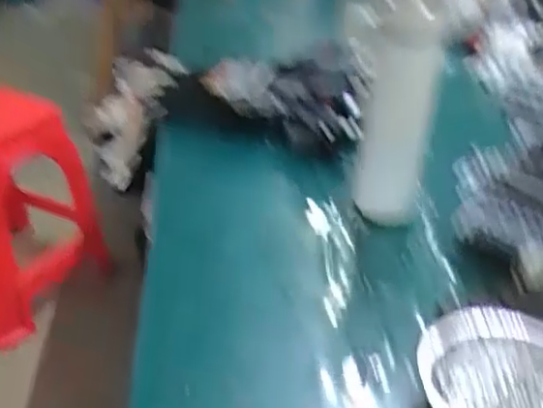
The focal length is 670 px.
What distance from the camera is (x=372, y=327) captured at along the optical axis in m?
0.577

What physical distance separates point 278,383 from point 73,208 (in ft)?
3.626

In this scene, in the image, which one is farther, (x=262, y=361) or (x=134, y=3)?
(x=134, y=3)

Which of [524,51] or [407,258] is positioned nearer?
[407,258]

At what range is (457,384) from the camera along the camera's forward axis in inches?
19.47

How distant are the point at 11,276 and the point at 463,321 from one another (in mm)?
1207

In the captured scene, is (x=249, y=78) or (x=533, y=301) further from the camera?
(x=249, y=78)

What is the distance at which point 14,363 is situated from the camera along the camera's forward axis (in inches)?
59.18

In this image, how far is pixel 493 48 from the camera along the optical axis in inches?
40.19

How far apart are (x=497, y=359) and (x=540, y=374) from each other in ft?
0.110

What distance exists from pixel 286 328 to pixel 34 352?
0.991m

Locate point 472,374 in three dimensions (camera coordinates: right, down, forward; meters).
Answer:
(0.155, 0.131, 0.499)

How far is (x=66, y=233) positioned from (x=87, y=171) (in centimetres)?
34.0

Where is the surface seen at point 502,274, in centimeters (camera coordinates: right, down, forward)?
(22.3, 6.8, 62.7)

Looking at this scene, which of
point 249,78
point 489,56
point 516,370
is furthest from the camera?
point 489,56

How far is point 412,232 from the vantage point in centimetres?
69.3

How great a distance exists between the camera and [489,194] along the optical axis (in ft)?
2.055

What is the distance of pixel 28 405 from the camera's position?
4.867 ft

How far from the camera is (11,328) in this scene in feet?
4.897

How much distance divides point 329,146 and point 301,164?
5.9cm

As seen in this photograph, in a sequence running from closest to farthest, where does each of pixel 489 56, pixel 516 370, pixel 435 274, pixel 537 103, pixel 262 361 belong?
pixel 516 370 < pixel 537 103 < pixel 435 274 < pixel 262 361 < pixel 489 56

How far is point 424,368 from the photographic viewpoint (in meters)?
0.485

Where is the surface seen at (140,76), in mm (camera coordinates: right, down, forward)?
(-192, -188, 1009)
